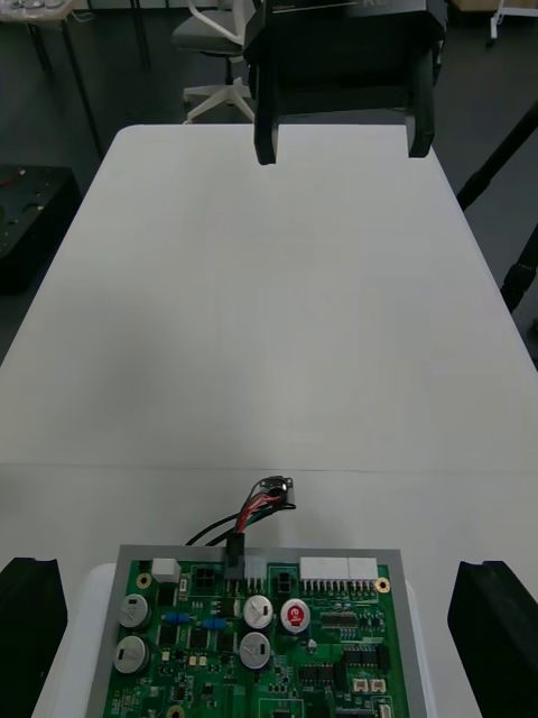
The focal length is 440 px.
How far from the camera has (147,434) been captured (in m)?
0.53

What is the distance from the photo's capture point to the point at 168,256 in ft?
2.41

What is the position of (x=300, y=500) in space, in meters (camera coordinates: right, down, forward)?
(0.041, 0.150, 0.471)

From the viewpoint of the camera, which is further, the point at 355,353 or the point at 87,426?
the point at 355,353

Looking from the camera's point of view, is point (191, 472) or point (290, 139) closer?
point (191, 472)

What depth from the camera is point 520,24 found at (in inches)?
139.83

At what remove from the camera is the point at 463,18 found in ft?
11.90

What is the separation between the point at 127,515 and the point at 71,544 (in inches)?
2.36

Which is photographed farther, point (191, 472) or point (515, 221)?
point (515, 221)

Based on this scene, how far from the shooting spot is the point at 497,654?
8.2 centimetres

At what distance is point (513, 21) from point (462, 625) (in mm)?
4861

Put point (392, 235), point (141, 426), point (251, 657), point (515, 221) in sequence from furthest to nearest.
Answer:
point (515, 221) > point (392, 235) > point (141, 426) > point (251, 657)

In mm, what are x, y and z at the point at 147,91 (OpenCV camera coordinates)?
(-743, -1731, 2810)

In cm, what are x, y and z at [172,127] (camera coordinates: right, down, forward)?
(-21.9, -56.3, 105.7)

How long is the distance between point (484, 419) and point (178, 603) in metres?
0.42

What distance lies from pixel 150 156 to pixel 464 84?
9.510 feet

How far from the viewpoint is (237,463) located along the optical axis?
1.641ft

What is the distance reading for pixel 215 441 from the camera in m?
0.52

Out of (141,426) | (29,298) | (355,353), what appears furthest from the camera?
(29,298)

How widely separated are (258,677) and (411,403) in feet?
1.23

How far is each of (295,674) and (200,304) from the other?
0.50 m

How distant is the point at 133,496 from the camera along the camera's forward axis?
1.566 ft

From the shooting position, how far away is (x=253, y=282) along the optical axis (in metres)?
0.69
